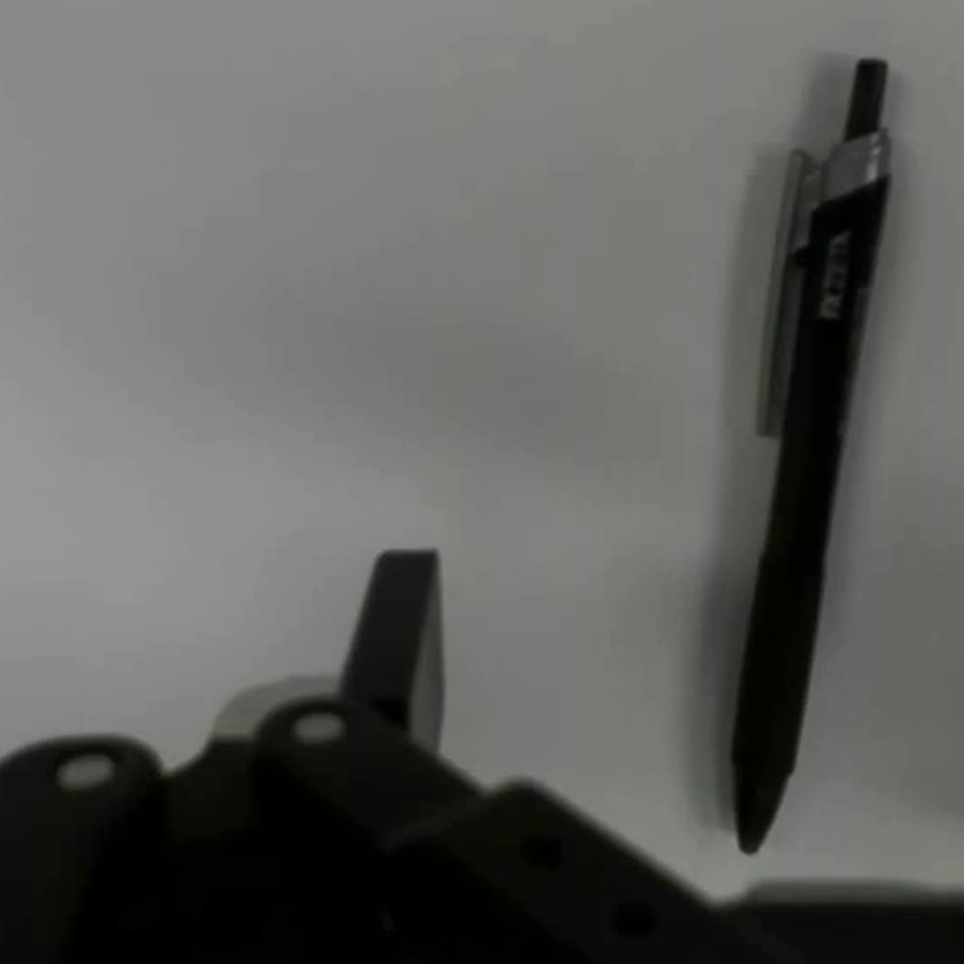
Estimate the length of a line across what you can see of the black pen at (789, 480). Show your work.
True size ≈ 13.3 cm
Edge pixels: (736, 806), (857, 65)
Size in the image = √((857 - 736)² + (806 - 65)²) = 751 px
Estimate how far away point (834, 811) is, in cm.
24.9
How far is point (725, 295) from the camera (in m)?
0.212
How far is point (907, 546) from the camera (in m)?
0.228
